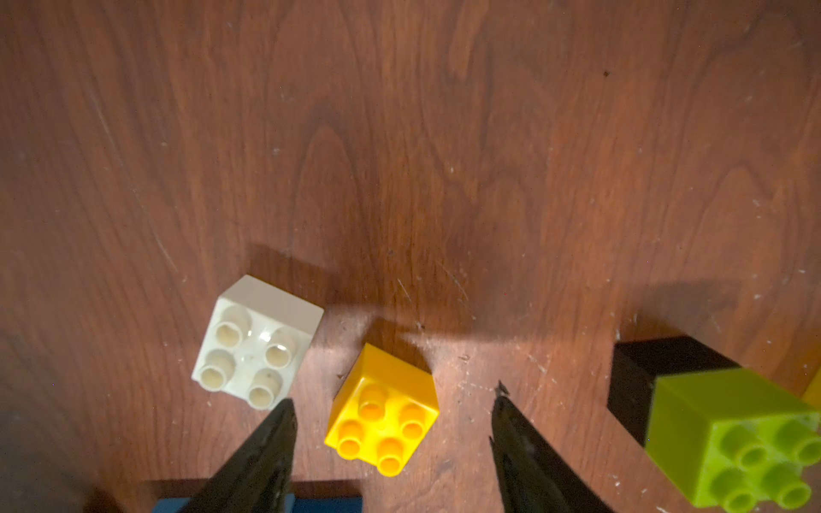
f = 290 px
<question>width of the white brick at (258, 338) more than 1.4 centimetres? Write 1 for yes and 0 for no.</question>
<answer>1</answer>
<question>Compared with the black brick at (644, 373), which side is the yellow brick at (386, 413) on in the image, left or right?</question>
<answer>left</answer>
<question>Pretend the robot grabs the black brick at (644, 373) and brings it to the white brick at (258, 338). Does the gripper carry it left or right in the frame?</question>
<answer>left</answer>
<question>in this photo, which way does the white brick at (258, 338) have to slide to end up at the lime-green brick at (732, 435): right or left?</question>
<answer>right</answer>
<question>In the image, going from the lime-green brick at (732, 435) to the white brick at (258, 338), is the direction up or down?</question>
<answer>up</answer>
